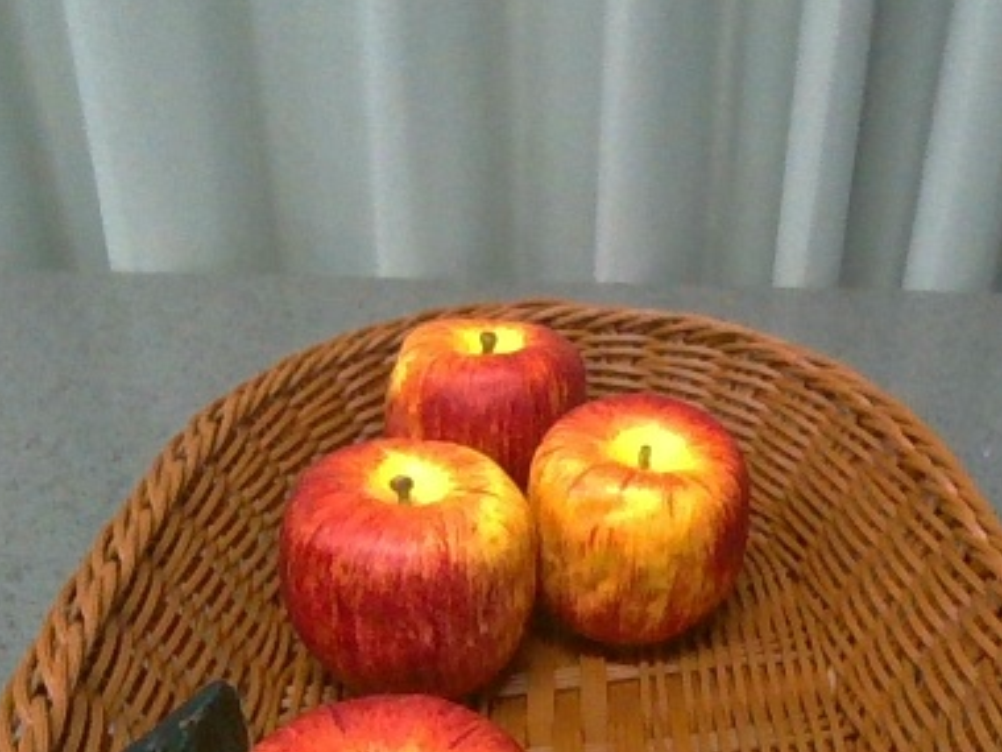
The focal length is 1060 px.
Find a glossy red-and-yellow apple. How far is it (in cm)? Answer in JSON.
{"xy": [642, 481], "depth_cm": 29.2}
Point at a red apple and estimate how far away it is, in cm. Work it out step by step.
Pixel: (407, 534)
Edge pixels: (279, 561), (534, 574)
Size in the image = √((534 − 279)² + (574 − 561)²) = 255 px
Actual size ≈ 6.7 cm
Distance = focal length × actual size / size in the image = 1060 × 6.7 / 255 = 27.9 cm
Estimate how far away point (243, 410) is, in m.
0.346
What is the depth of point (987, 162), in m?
0.602
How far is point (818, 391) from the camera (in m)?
0.365
